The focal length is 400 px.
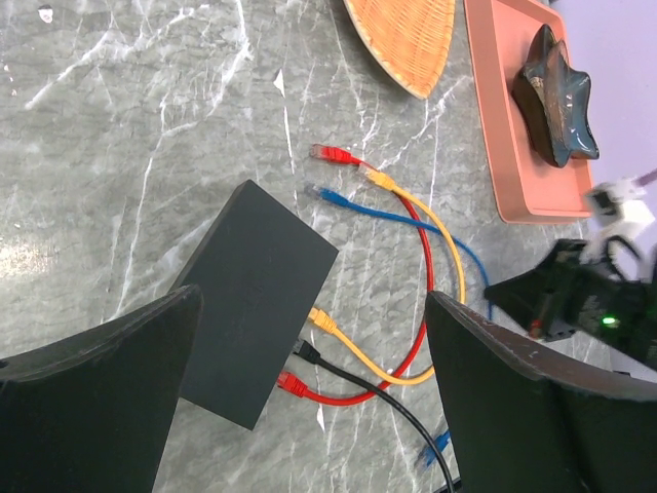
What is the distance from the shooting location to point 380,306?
1.318 feet

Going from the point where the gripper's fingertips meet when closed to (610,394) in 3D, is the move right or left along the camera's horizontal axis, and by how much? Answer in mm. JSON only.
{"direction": "right", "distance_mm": 44}

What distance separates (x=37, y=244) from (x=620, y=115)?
0.857 m

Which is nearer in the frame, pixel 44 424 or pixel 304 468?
pixel 44 424

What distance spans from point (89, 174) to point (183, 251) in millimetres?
80

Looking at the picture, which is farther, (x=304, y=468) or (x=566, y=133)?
(x=566, y=133)

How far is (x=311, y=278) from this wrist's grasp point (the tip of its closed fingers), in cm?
18.1

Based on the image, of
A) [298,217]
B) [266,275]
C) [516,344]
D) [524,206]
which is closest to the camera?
[516,344]

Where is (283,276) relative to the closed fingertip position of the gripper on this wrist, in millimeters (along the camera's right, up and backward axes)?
(-28, -4, -166)

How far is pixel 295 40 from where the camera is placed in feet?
1.257

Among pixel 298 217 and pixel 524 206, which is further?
pixel 524 206

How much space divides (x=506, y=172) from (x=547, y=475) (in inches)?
20.54

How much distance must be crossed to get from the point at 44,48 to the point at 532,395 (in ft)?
1.102

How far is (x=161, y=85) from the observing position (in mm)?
305

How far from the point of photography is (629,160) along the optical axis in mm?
688

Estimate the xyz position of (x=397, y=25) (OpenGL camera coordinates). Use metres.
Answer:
(0.082, 0.261, -0.464)

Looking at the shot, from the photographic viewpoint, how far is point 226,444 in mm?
299

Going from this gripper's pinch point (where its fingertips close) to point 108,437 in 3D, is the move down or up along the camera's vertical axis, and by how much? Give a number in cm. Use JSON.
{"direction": "down", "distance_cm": 2.4}

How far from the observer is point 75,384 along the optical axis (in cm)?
7.7

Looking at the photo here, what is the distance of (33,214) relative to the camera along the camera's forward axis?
0.817 ft

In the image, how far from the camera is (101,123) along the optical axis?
27.8cm

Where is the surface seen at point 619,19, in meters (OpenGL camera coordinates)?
(0.505, 0.397, -0.687)

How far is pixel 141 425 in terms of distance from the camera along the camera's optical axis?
10.4 cm

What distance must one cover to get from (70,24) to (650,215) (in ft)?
1.587

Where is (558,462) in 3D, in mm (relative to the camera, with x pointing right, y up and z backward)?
(38, -35, -64)

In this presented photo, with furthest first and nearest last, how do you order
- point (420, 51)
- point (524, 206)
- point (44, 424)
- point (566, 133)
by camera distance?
point (566, 133) > point (524, 206) > point (420, 51) > point (44, 424)

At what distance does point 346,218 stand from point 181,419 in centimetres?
22.3
